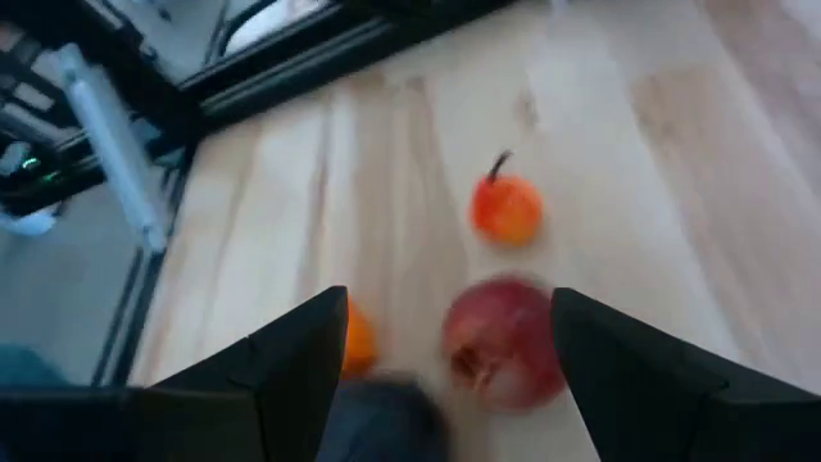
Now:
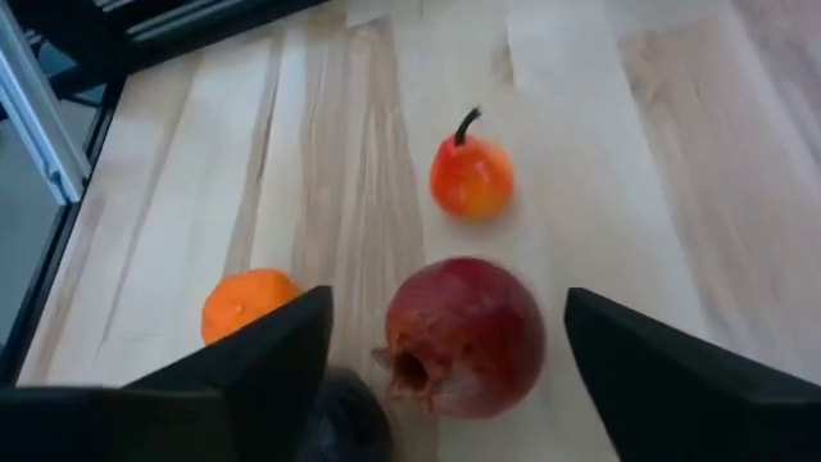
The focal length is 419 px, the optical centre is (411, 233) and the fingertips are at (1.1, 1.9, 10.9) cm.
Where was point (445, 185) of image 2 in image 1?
[483, 216]
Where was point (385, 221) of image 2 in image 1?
[432, 251]
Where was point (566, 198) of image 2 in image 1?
[590, 221]
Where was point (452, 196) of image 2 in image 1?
[489, 225]
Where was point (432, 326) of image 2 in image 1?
[479, 333]
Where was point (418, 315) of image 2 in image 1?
[467, 324]
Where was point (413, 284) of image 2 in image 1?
[462, 301]
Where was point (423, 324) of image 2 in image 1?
[472, 331]
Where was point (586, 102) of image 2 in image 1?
[602, 139]
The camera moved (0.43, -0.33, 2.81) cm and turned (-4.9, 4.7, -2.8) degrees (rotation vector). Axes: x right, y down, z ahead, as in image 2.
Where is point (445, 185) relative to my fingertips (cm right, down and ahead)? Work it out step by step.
Match in image 1: (483, 216)
Lens distortion: small
Corrected for the turn = (483, 216) rotated by (4.9, -4.7, 2.8) degrees = (450, 183)
Parallax in x = 450 − 445 = 5 px, too small to triangulate
Depth by eye ≈ 14.9 cm
Right of the camera = (x − centre x) × depth / focal length = (445 − 411) × 14.9 / 419 = 1.2 cm
Down from the camera = (y − centre y) × depth / focal length = (185 − 233) × 14.9 / 419 = -1.7 cm
From the fingertips = (right, down, depth) − fingertips = (1.2, -1.7, 14.9) − (1.1, 1.9, 10.9) = (0.1, -3.6, 4.0) cm
Between the fingers? no
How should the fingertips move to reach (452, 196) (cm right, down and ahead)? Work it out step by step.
Match in image 1: (489, 225)
Lens distortion: small
Corrected for the turn = (489, 225) rotated by (4.9, -4.7, 2.8) degrees = (455, 192)
Parallax in y = 192 − 196 = -4 px, too small to triangulate
Depth by eye ≈ 14.9 cm
Right of the camera = (x − centre x) × depth / focal length = (452 − 411) × 14.9 / 419 = 1.5 cm
Down from the camera = (y − centre y) × depth / focal length = (196 − 233) × 14.9 / 419 = -1.3 cm
From the fingertips = (right, down, depth) − fingertips = (1.5, -1.3, 14.9) − (1.1, 1.9, 10.9) = (0.4, -3.2, 4.0) cm
Between the fingers? no
